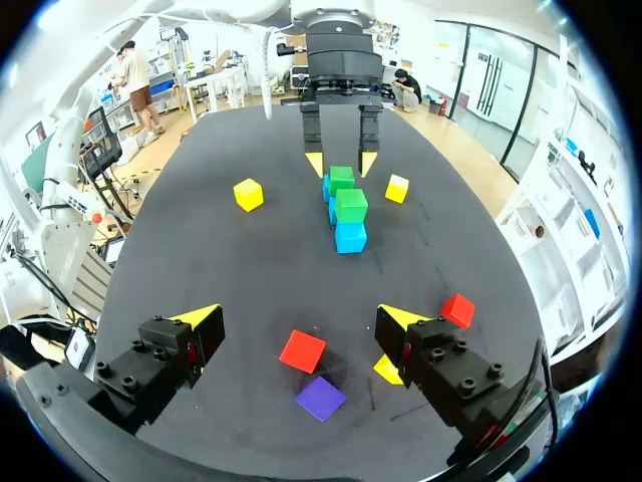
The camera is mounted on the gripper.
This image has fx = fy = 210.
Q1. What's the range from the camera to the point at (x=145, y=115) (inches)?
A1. I'd say 76 inches.

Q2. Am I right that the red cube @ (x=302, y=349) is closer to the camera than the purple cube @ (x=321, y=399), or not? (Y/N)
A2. N.

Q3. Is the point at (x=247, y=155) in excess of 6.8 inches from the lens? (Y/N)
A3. Y.

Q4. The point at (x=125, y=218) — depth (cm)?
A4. Somewhere near 118 centimetres.

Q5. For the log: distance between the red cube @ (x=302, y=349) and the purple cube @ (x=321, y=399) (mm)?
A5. Somewhere around 46 millimetres.

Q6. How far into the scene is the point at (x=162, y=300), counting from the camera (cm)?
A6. The point at (x=162, y=300) sits about 20 centimetres away.

